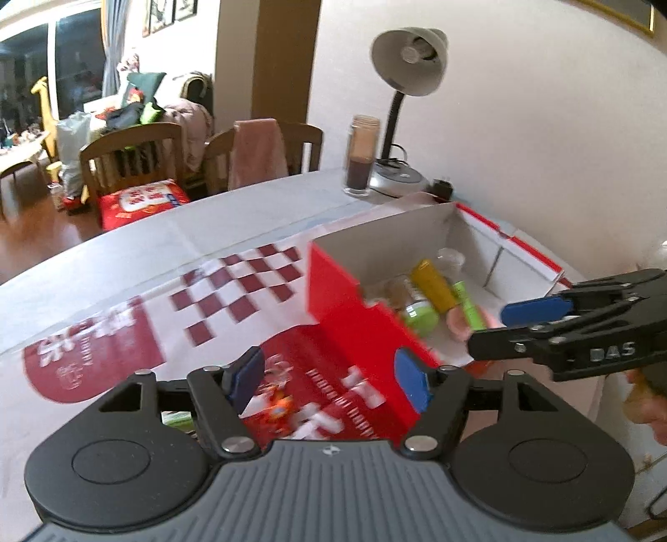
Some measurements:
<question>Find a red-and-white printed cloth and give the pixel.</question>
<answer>(x=234, y=288)</answer>
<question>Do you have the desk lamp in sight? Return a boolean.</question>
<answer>true</answer>
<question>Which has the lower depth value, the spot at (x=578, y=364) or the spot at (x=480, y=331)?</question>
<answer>spot at (x=578, y=364)</answer>
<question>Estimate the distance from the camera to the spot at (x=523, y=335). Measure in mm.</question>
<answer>143</answer>
